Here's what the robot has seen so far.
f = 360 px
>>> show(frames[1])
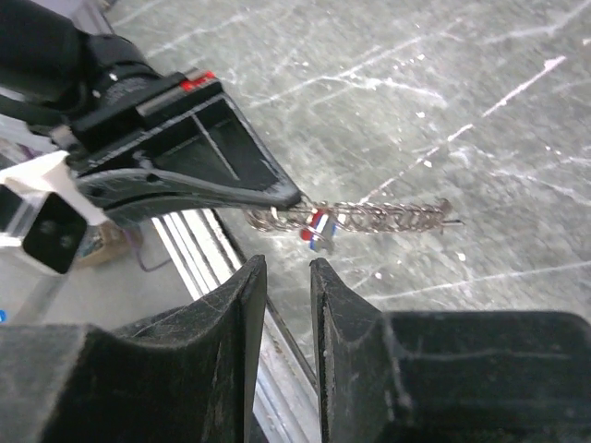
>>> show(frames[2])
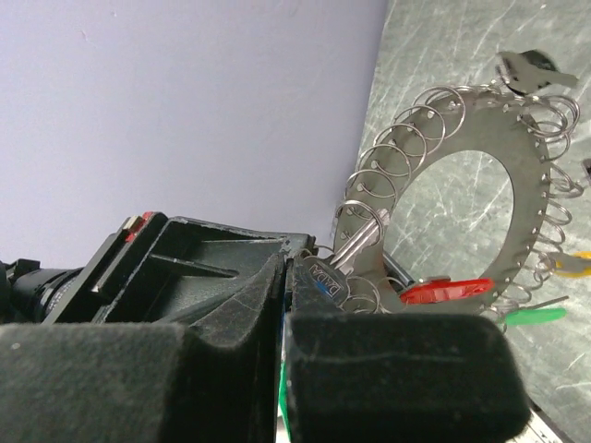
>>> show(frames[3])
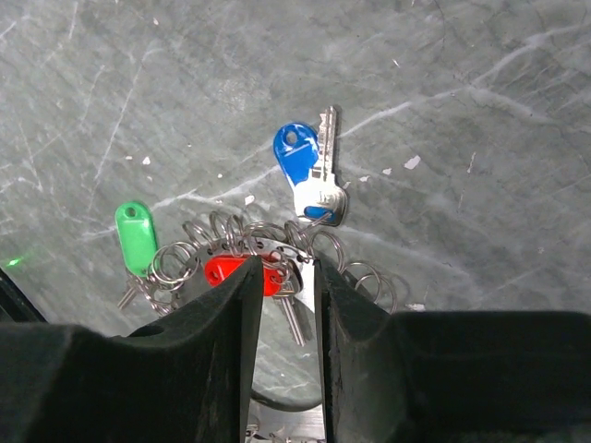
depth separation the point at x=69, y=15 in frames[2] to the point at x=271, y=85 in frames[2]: 12.6 centimetres
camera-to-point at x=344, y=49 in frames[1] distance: 45.9 centimetres
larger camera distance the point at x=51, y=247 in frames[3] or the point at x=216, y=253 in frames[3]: The point at x=51, y=247 in frames[3]
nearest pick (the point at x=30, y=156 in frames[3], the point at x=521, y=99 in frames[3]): The point at x=521, y=99 in frames[3]
